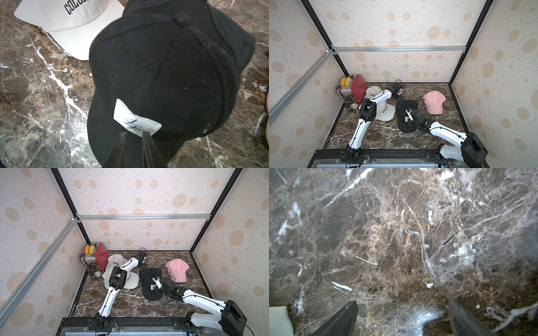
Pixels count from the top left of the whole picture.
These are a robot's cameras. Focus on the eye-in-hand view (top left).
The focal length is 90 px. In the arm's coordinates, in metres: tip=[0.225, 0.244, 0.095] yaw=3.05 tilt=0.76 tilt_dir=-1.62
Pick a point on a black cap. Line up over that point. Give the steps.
Black cap: at (174, 72)
Where the gripper would land: (136, 126)
Offset right in the picture ≈ 0.036 m
Offset up in the picture ≈ 0.054 m
Picture right, in the arm's axes = (cos(yaw), sin(yaw)) = (cos(3.05), sin(3.05)) = (-0.996, 0.091)
Picture up, in the arm's axes = (-sin(yaw), cos(yaw)) = (-0.091, -0.996)
Move = offset right × picture right + offset up × picture up = 0.036 × (-0.996, 0.091) + 0.054 × (-0.091, -0.996) = (-0.041, -0.051) m
New position = tip + move = (0.225, 0.244) + (-0.041, -0.051) = (0.184, 0.193) m
Length of the move = √((-0.041)² + (-0.051)²) = 0.065 m
Already lined up (within 0.02 m)? 0.065 ≥ 0.02, so no
